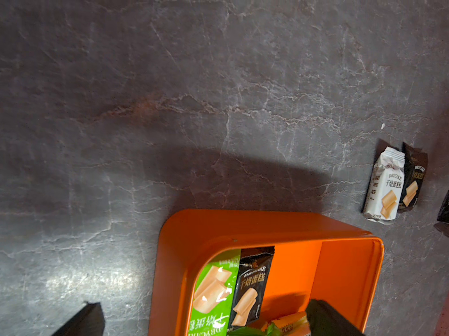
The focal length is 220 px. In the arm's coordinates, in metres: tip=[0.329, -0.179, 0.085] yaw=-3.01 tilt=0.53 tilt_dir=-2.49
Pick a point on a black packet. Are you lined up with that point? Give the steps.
Black packet: at (416, 159)
Where the gripper would land: (188, 285)
Offset right in the image ≈ 0.336 m
Offset up in the image ≈ 0.045 m
Image right, in the arm's axes = (cos(yaw), sin(yaw)) = (cos(-3.01), sin(-3.01)) = (-0.991, -0.131)
Image up, in the arm's axes = (-sin(yaw), cos(yaw)) = (0.131, -0.991)
Move = offset right * image right + offset up * image up = 0.336 * (-0.991, -0.131) + 0.045 * (0.131, -0.991) = (-0.327, -0.089) m
Target = tip + move = (0.329, -0.179) + (-0.327, -0.089) = (0.002, -0.268) m
Distance to move = sqrt((-0.327)^2 + (-0.089)^2) = 0.339 m
Lined up (within 0.02 m)? 0.339 >= 0.02, so no
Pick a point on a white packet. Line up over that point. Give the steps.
White packet: at (384, 192)
Where the gripper would land: (188, 285)
Offset right in the image ≈ 0.264 m
Offset up in the image ≈ 0.011 m
Image right, in the arm's axes = (cos(yaw), sin(yaw)) = (cos(-3.01), sin(-3.01)) = (-0.991, -0.131)
Image up, in the arm's axes = (-sin(yaw), cos(yaw)) = (0.131, -0.991)
Move = offset right * image right + offset up * image up = 0.264 * (-0.991, -0.131) + 0.011 * (0.131, -0.991) = (-0.260, -0.045) m
Target = tip + move = (0.329, -0.179) + (-0.260, -0.045) = (0.069, -0.224) m
Distance to move = sqrt((-0.260)^2 + (-0.045)^2) = 0.264 m
Lined up before moving (within 0.02 m)? 0.264 >= 0.02, so no
